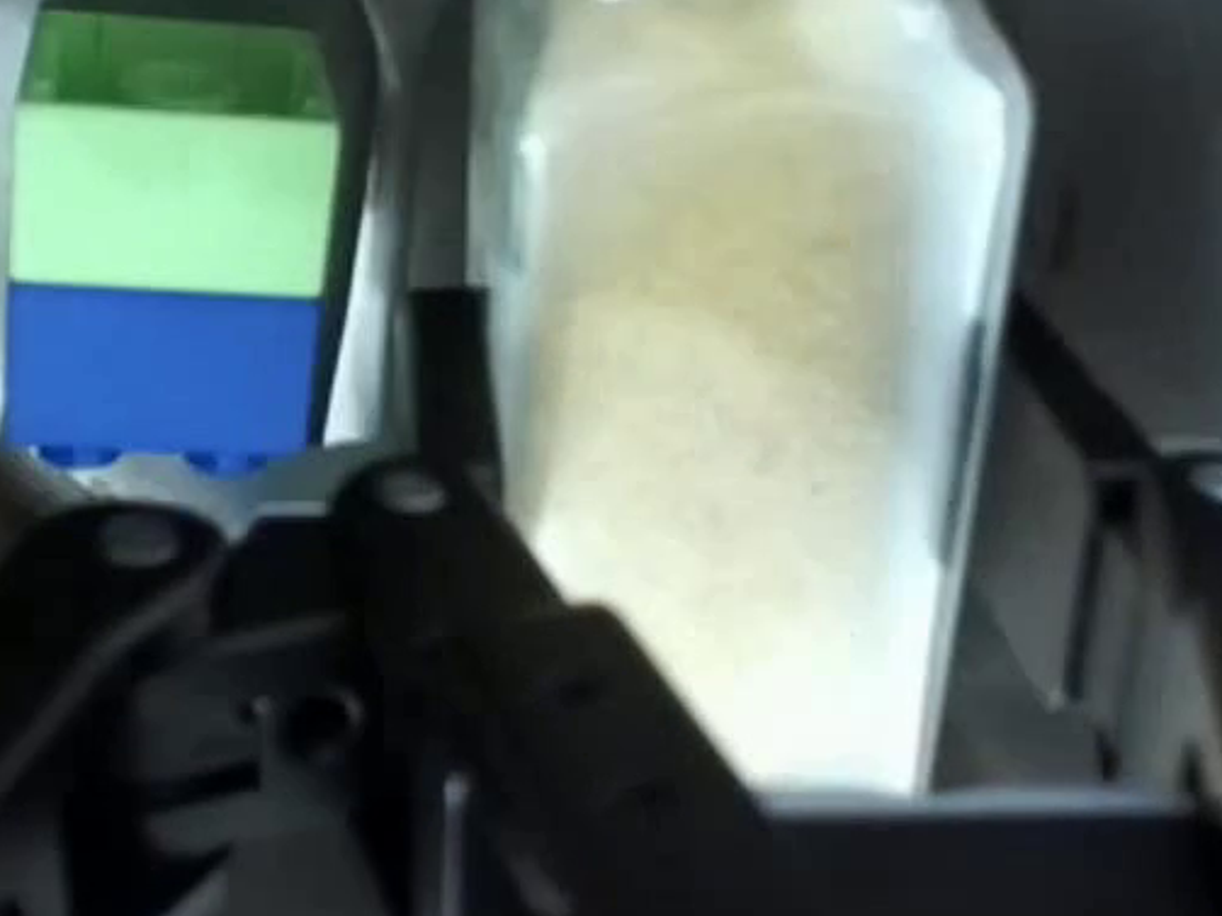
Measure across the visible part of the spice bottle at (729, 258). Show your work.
Physical size ≈ 4.5 cm
Opposite edges: (470, 252), (1009, 266)
Size in the image = sqrt((1009 - 470)^2 + (266 - 252)^2) = 539 px
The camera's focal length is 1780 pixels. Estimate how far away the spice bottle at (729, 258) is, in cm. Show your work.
Distance = focal length * physical size / size in the image = 1780 * 4.5 / 539 = 14.9 cm
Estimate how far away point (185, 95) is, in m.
0.175
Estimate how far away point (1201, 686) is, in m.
0.098
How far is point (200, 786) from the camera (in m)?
0.117
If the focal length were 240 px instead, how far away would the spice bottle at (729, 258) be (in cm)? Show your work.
Distance = focal length * physical size / size in the image = 240 * 4.5 / 539 = 2.0 cm
